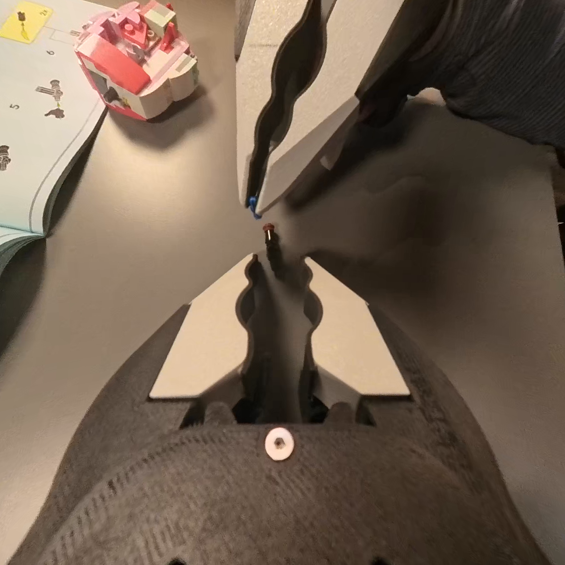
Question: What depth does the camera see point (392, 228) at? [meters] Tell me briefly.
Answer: From the viewpoint of this photo, point (392, 228) is 0.175 metres away.

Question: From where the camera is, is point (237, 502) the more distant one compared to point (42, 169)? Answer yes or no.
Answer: No.

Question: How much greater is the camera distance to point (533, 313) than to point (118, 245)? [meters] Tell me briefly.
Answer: The extra depth of point (533, 313) over point (118, 245) is 0.027 metres.

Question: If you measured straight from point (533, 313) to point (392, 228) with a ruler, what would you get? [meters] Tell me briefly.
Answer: Measured point to point, point (533, 313) and point (392, 228) are 0.119 metres apart.

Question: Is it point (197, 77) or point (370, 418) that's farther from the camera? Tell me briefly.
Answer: Of point (197, 77) and point (370, 418), the camera is farther from point (197, 77).

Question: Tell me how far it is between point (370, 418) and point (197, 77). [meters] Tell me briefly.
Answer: From point (370, 418) to point (197, 77) it is 0.230 metres.

